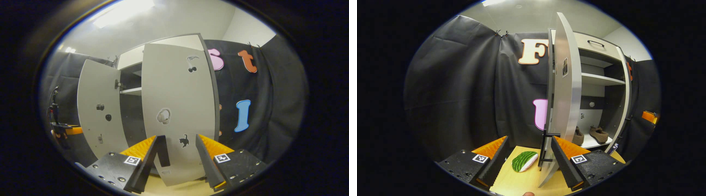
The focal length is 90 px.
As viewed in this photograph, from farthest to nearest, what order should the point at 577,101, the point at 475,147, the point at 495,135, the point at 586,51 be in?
the point at 495,135
the point at 475,147
the point at 586,51
the point at 577,101

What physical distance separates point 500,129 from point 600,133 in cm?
78.3

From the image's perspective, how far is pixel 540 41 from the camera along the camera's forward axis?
0.610 metres

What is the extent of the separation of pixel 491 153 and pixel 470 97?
474 mm

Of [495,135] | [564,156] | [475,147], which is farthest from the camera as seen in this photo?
[495,135]

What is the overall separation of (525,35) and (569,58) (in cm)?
81.1

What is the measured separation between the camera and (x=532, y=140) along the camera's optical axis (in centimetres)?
73.4

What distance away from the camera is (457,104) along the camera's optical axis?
327mm

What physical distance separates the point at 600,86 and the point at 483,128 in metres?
0.963

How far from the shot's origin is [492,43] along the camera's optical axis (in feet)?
1.816

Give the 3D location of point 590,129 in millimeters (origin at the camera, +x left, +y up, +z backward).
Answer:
(-471, -276, -544)

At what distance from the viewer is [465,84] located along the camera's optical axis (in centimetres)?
37.9

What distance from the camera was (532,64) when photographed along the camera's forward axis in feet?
2.130

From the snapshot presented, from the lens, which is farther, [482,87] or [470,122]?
[482,87]

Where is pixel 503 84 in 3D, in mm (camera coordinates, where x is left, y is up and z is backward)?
(227, 135, -673)

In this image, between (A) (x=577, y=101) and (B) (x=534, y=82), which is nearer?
(A) (x=577, y=101)

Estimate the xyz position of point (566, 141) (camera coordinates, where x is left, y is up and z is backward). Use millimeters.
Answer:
(-52, -73, -109)

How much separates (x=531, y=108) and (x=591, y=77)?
51.0 centimetres

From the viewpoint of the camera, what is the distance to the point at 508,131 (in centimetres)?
71.3

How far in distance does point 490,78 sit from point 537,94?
0.392 m

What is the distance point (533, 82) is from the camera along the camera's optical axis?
667mm

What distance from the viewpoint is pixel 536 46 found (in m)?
0.628

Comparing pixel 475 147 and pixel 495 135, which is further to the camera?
pixel 495 135
